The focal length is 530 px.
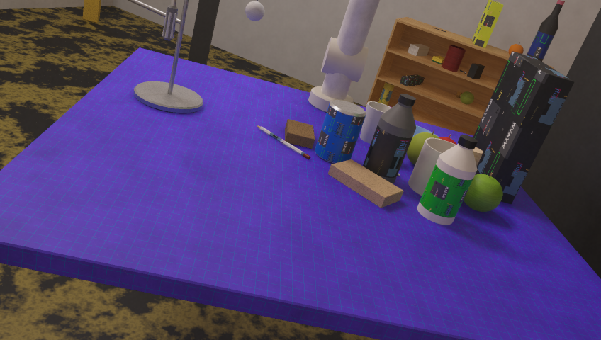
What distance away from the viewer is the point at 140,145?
875 mm

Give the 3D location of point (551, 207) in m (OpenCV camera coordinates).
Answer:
(0.646, 0.096, 1.355)

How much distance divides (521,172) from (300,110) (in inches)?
20.15

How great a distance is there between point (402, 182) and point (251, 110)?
37.2cm

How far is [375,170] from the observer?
1.00 metres

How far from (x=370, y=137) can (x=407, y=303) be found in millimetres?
556

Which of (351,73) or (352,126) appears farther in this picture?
(351,73)

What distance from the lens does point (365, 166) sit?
1.02 metres

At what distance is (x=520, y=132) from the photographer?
40.64 inches

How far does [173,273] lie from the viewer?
0.61 m

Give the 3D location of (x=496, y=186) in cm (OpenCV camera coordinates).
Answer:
(36.7, 3.1, 98.5)

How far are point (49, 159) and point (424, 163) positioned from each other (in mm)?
643

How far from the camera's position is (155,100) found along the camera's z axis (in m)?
1.03

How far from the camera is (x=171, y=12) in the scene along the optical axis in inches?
33.41

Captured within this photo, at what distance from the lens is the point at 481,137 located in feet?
3.94

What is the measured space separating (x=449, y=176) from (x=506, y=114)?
308mm

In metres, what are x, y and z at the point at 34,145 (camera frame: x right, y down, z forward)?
(-0.395, -0.036, 0.782)

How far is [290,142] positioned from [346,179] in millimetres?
166

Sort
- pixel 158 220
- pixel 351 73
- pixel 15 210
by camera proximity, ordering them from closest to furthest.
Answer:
pixel 15 210, pixel 158 220, pixel 351 73

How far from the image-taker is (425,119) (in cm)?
283.7

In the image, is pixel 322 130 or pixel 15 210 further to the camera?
pixel 322 130

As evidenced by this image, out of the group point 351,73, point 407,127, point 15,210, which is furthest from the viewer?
point 351,73
